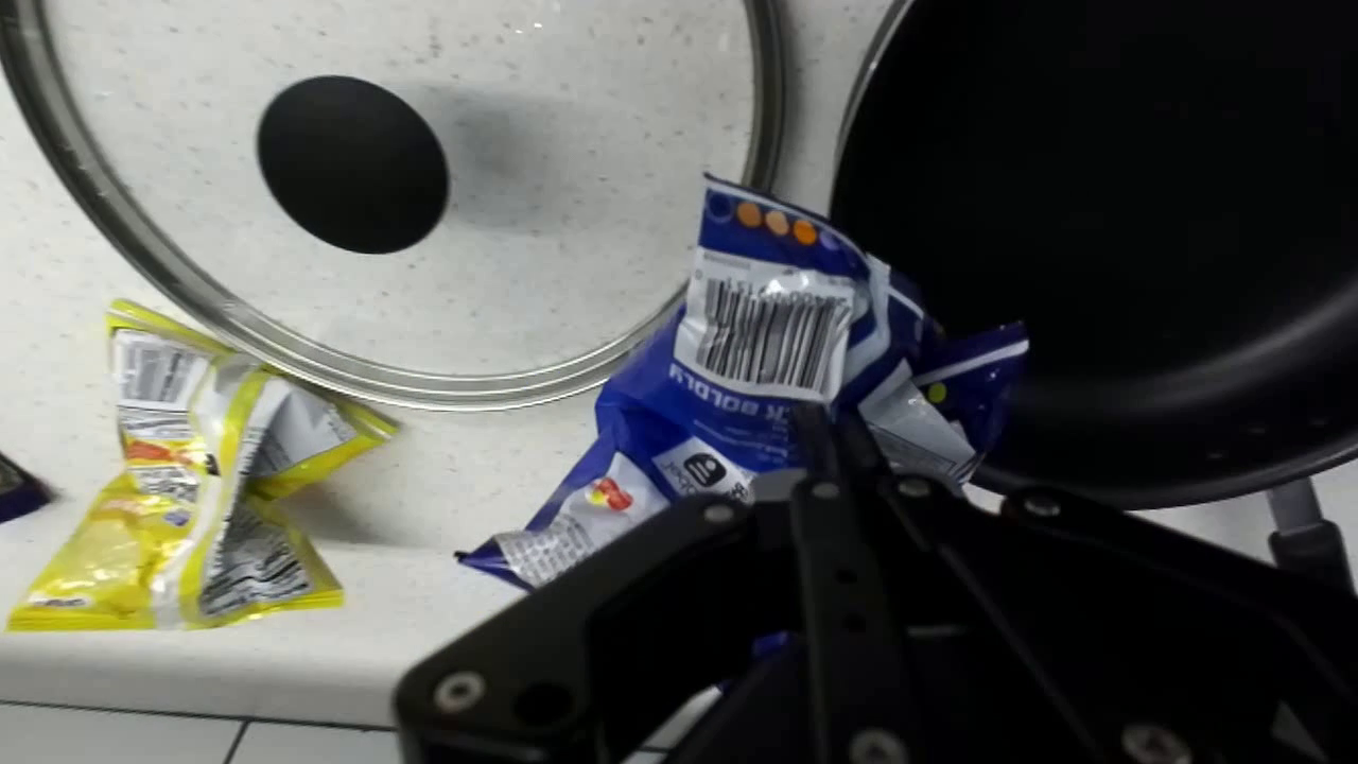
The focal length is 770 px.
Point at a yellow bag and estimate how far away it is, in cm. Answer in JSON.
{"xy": [175, 499], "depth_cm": 34.0}
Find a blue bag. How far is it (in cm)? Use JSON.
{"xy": [737, 383], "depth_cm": 16.8}
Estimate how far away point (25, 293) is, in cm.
34.7
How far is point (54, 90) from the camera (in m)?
0.292
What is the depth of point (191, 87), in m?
0.292
